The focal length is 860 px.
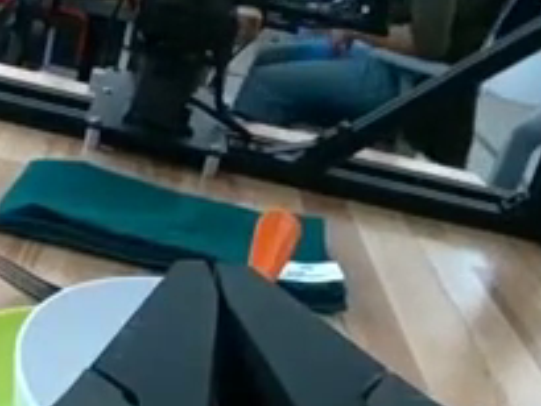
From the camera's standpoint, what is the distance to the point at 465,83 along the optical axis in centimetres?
75.6

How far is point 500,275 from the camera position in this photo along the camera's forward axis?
2.344 ft

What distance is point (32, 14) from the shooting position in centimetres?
184.9

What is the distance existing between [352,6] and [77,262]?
0.838 feet

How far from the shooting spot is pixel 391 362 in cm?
52.8

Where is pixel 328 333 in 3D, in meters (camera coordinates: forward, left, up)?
(0.086, -0.005, -0.013)

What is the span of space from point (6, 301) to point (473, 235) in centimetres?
45.7

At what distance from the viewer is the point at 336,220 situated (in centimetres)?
73.0

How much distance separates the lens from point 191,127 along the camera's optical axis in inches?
30.07

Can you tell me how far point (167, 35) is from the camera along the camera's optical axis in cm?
72.9

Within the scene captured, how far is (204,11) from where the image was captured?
61.2cm

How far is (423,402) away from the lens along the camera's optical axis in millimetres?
72

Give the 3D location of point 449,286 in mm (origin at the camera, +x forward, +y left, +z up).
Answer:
(662, -130, -61)

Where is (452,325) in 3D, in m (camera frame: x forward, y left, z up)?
(0.600, -0.119, -0.081)

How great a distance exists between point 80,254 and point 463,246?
350mm

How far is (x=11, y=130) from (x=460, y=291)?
38.7cm
